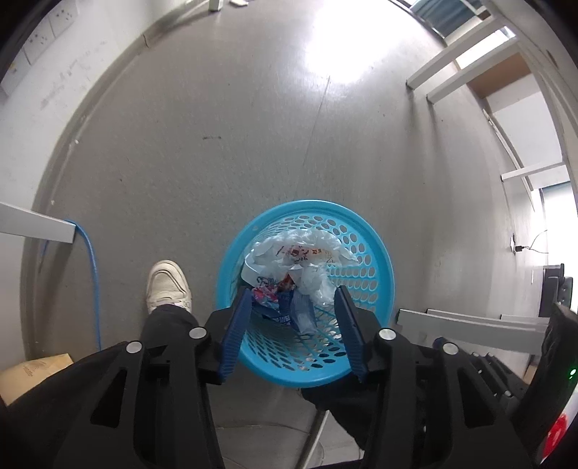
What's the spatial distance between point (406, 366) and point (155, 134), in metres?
0.646

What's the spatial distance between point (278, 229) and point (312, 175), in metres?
0.285

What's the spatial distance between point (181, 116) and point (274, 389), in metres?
0.767

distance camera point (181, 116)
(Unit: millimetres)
481

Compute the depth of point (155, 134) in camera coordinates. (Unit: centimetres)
45.6

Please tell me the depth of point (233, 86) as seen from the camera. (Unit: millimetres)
533

